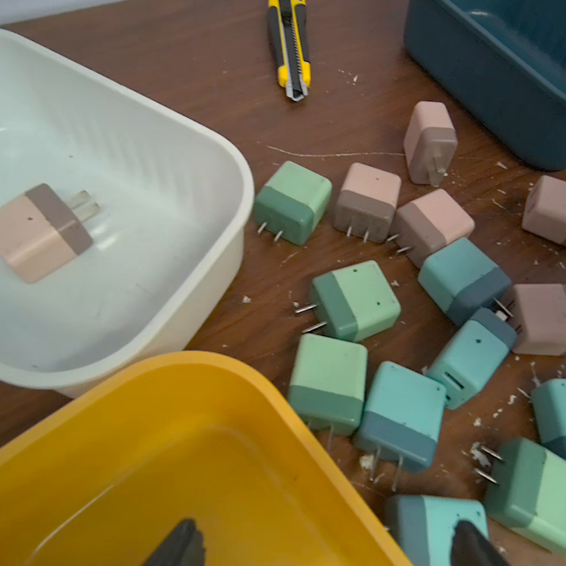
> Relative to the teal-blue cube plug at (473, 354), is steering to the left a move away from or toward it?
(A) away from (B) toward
(A) away from
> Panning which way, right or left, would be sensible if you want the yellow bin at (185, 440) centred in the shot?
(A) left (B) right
(A) left
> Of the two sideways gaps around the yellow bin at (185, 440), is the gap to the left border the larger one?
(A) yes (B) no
(B) no
